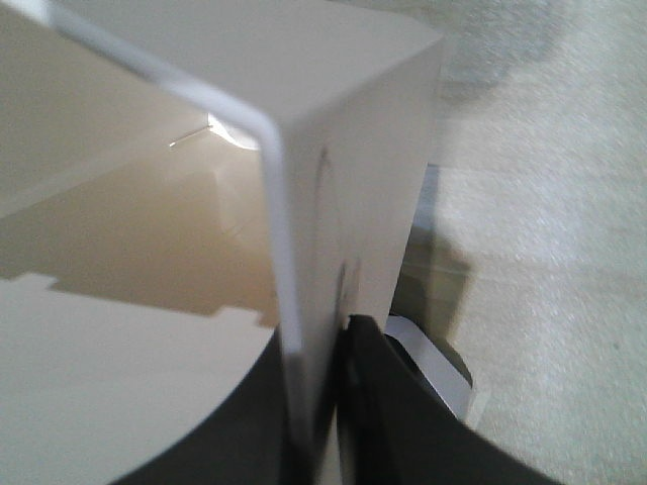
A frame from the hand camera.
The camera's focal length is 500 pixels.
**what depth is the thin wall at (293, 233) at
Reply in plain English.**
Its depth is about 8.7cm.

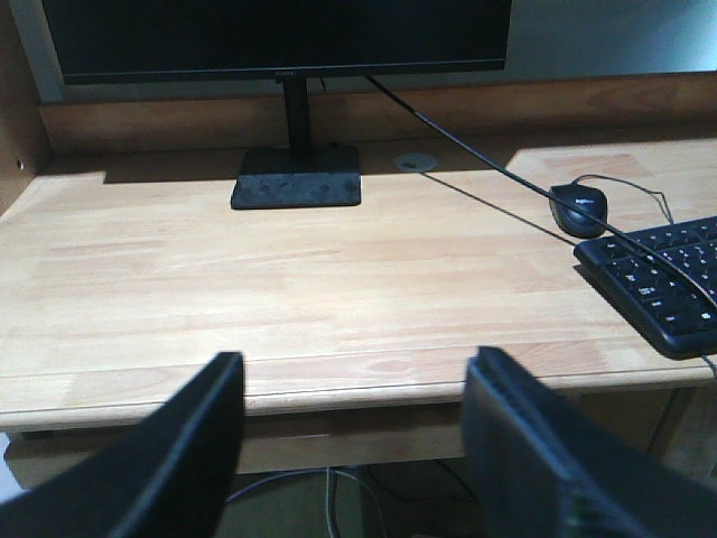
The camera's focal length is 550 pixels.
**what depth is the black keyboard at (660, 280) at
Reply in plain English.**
Its depth is about 53.0cm.

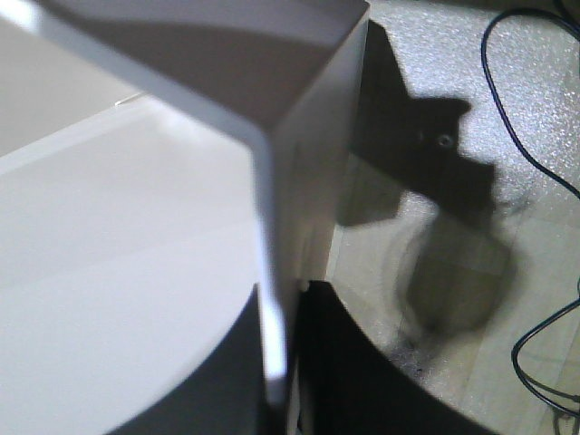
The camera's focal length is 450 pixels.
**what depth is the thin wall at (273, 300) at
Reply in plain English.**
Its depth is about 9.7cm.

